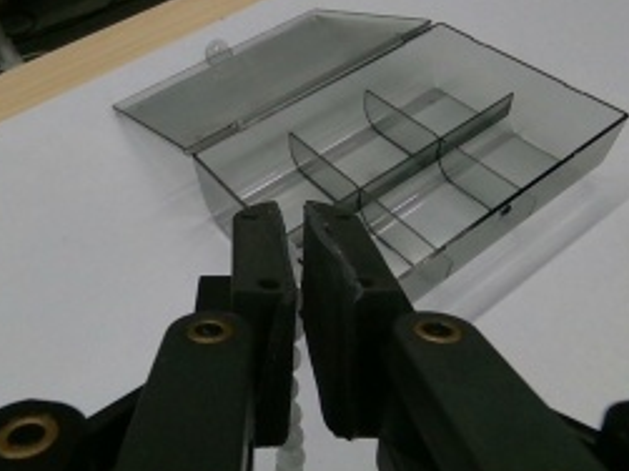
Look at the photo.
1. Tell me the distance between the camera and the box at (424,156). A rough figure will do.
about 31 cm
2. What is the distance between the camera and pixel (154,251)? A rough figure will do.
about 29 cm
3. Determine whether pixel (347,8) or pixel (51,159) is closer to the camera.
pixel (51,159)
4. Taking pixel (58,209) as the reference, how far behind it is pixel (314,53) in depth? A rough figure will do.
about 9 cm
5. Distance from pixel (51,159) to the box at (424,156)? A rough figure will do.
about 23 cm
